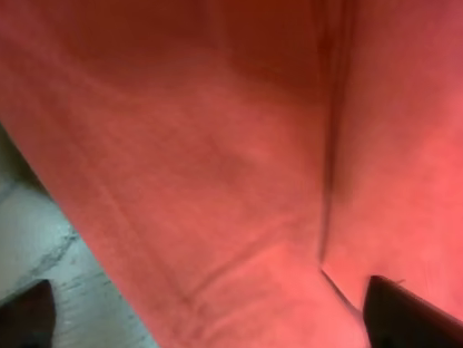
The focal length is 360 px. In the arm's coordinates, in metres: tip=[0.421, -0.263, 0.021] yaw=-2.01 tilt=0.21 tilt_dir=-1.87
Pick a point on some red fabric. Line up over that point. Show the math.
Red fabric: pixel (167, 81)
Spot straight below the gripper: (188, 245)
Offset right in the picture: about -0.005 m
Offset up in the picture: about 0.054 m
Picture right, in the arm's axes = (cos(yaw), sin(yaw)) = (cos(-2.01), sin(-2.01)) = (-0.425, -0.905)
Picture up, in the arm's axes = (-sin(yaw), cos(yaw)) = (0.905, -0.425)
Move = offset right * picture right + offset up * picture up = -0.005 * (-0.425, -0.905) + 0.054 * (0.905, -0.425) = (0.051, -0.018) m
Goal = tip + move = (0.421, -0.263) + (0.051, -0.018) = (0.472, -0.281) m
Length of the move = sqrt(0.051^2 + (-0.018)^2) = 0.054 m
Already lined up (within 0.02 m)? 0.054 >= 0.02, so no
